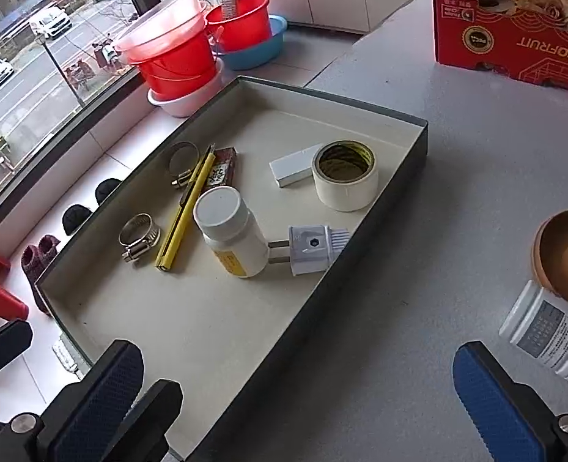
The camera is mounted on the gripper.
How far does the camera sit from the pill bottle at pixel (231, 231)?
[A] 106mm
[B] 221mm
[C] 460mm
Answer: [B] 221mm
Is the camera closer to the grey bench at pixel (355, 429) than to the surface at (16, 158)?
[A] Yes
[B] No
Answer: [A] Yes
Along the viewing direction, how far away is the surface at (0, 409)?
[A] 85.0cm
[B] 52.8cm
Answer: [A] 85.0cm
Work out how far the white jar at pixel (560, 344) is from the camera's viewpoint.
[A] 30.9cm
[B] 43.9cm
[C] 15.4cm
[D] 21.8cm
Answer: [C] 15.4cm
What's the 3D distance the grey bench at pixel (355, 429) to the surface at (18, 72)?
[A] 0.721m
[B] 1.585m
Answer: [B] 1.585m
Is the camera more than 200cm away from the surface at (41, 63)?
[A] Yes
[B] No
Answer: [B] No
